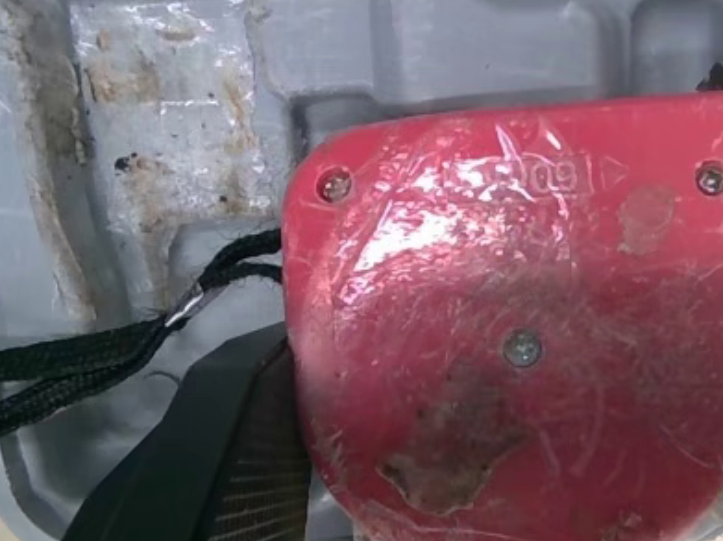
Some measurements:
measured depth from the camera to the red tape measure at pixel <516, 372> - 84 mm.
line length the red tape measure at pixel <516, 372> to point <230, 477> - 35 mm.
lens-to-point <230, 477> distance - 68 mm.
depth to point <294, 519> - 87 mm.
